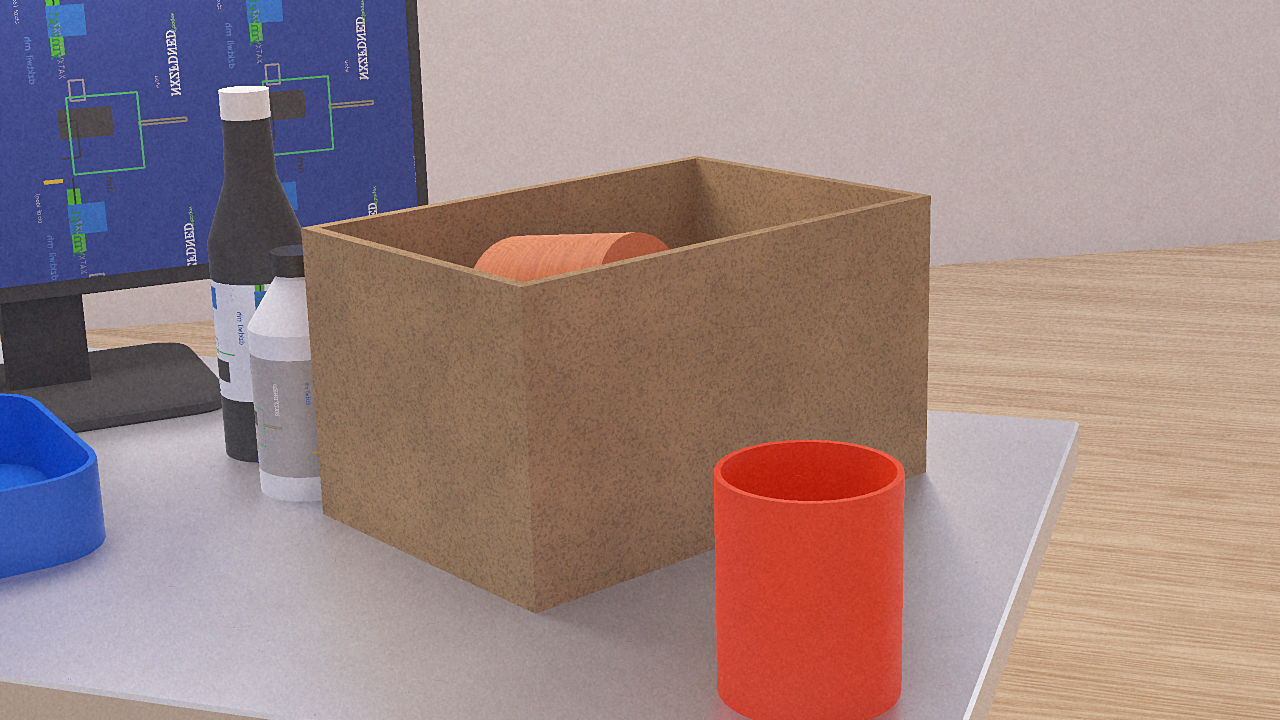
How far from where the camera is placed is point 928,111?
418.4 cm

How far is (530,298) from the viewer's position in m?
0.918

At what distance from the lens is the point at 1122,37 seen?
4.231m

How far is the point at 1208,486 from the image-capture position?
2871mm

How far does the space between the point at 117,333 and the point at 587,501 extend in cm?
311.4

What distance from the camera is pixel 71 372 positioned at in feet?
4.403

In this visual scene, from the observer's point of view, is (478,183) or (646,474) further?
(478,183)

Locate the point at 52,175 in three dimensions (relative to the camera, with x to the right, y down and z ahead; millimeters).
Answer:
(-400, -126, 1294)

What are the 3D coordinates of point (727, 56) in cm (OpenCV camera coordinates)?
(18.7, -64.8, 405.8)

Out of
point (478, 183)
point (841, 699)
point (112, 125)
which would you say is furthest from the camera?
point (478, 183)

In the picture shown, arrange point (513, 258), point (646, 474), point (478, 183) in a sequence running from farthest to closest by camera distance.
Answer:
point (478, 183), point (513, 258), point (646, 474)

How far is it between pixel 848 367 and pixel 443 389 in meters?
0.242

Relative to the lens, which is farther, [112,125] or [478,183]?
[478,183]

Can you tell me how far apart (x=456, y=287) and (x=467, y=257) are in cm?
17.7

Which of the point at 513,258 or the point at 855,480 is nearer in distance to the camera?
the point at 855,480

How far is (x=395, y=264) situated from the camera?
0.992 metres

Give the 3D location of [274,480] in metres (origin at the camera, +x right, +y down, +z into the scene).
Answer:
(-0.217, 0.072, 1.128)

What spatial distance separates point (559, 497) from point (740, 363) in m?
0.134

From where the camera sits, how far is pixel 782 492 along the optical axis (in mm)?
887

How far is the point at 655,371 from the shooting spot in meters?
0.982

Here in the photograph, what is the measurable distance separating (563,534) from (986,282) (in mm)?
3268

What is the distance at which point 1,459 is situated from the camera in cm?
119.7

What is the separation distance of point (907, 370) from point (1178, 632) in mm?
1398
